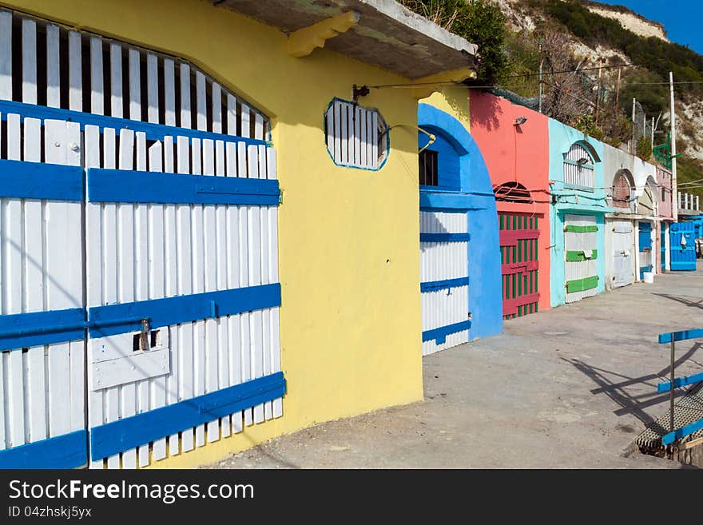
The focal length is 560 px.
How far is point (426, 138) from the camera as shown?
31.8ft

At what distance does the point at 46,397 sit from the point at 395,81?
4.79 meters

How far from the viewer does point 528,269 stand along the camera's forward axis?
13133 millimetres

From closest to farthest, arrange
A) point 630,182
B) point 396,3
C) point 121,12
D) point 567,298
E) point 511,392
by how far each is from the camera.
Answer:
point 121,12 → point 396,3 → point 511,392 → point 567,298 → point 630,182

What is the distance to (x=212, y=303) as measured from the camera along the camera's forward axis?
4383mm

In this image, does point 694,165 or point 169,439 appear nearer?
point 169,439

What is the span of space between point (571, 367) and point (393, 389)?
3375 mm

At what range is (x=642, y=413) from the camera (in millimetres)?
6230

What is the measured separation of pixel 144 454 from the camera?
3.93 metres

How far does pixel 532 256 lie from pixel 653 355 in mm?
4740

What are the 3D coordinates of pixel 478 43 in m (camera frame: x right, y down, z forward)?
(2.51, -4.32, 11.06)

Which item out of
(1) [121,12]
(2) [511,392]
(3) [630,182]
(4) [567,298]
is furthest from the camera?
(3) [630,182]

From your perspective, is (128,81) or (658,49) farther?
(658,49)

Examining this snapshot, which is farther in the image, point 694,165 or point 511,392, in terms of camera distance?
point 694,165

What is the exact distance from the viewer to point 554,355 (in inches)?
356

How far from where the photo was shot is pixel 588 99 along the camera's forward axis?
23578 mm

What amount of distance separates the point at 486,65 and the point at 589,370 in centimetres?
629

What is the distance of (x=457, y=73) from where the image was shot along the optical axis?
627 centimetres

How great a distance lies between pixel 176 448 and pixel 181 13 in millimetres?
3228

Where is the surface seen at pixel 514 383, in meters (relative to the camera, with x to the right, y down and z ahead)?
(2.17, 1.62, 7.46)

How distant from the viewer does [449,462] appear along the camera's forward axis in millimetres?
4805

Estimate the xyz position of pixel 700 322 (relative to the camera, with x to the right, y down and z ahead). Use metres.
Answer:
(7.30, 1.25, 11.74)

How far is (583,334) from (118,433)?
366 inches
